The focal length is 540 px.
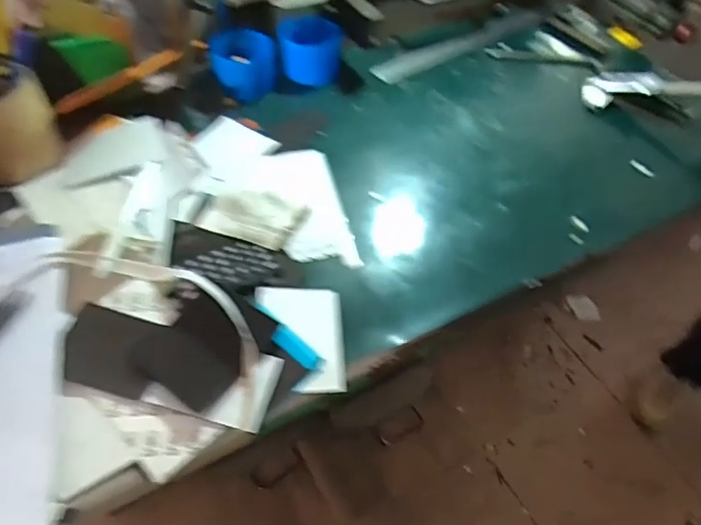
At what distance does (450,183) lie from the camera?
545 millimetres

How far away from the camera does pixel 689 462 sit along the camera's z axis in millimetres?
1303

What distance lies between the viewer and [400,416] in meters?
1.36

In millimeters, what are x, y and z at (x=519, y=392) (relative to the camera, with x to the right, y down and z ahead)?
(446, 343, 1422)

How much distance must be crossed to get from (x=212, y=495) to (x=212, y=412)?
35.18 inches

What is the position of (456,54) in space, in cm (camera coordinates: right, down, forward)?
(13.4, -26.3, 67.7)

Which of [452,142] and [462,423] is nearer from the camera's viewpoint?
[452,142]

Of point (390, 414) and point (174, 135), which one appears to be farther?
point (390, 414)

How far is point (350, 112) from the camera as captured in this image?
60.5 cm

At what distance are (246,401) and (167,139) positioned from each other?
0.28m

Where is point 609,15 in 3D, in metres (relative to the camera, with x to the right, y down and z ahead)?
(0.433, -0.413, 0.892)

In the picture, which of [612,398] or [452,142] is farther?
[612,398]

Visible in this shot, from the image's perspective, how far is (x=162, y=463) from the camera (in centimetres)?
35.0

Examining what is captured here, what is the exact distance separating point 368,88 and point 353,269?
26.6 cm

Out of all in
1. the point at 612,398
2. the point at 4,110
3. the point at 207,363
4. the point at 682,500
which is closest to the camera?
the point at 207,363

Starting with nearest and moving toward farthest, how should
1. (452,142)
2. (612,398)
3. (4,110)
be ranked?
(4,110) → (452,142) → (612,398)

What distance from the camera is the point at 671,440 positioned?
1324mm

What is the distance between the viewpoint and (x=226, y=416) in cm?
37.2

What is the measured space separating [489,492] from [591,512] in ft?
0.76

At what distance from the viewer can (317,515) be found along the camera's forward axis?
1.18 metres

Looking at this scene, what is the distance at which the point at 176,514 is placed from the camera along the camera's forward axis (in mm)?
1141

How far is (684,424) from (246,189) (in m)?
1.33

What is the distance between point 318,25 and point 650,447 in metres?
1.28
